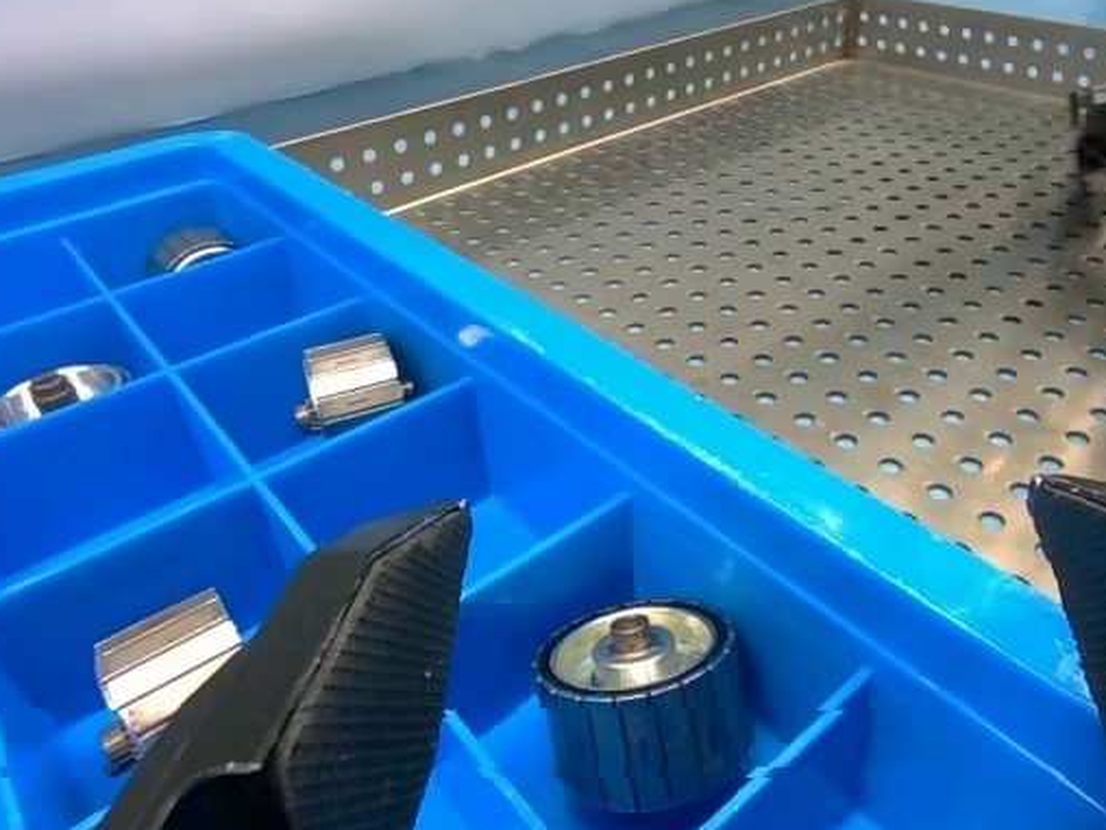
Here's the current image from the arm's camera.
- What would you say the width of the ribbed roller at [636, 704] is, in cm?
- roughly 3.5 cm
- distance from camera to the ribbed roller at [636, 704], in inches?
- The ribbed roller at [636, 704] sits about 5.4 in away.
